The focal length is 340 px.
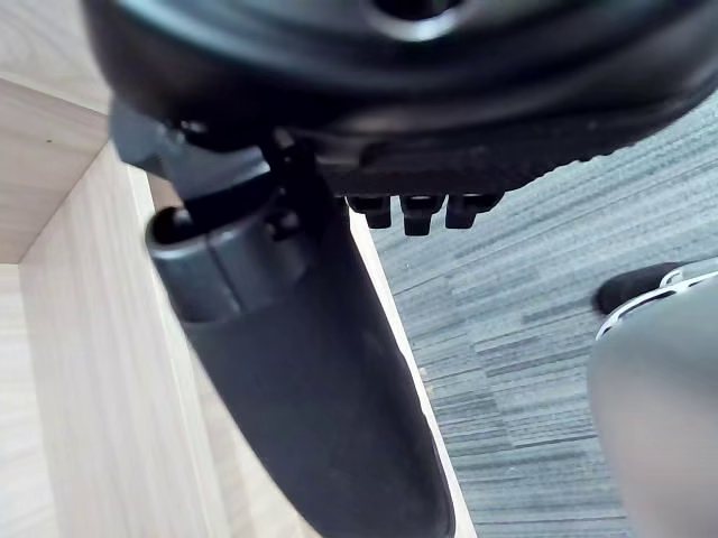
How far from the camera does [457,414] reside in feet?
2.049

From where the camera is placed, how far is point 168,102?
44 mm

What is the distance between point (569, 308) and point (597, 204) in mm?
164

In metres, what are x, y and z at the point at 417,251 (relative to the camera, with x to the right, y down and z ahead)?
(0.101, -0.040, 0.663)

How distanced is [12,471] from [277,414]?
0.617 metres

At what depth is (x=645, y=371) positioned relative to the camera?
0.507 ft

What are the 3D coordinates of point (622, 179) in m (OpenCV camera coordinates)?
(0.376, -0.135, 0.498)

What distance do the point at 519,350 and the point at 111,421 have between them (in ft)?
1.849

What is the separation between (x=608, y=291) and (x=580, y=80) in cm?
56.6

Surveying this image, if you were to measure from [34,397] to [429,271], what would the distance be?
642 millimetres

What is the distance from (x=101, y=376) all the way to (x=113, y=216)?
0.536 ft

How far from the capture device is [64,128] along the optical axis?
301mm

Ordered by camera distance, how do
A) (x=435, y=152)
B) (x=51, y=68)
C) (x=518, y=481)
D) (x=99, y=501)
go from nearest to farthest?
(x=435, y=152), (x=51, y=68), (x=99, y=501), (x=518, y=481)

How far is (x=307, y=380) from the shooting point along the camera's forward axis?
2.27 inches

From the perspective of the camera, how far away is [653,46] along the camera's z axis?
0.040 meters

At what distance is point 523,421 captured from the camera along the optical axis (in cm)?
56.8

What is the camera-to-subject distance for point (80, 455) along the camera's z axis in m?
0.375

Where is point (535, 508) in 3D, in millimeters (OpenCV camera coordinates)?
(281, 394, 559)

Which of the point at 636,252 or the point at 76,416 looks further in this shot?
the point at 636,252

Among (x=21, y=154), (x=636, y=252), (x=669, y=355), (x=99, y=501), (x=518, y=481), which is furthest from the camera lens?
(x=518, y=481)

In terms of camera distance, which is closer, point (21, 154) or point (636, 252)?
point (21, 154)

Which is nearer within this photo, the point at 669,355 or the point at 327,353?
the point at 327,353

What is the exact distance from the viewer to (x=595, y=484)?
20.29 inches
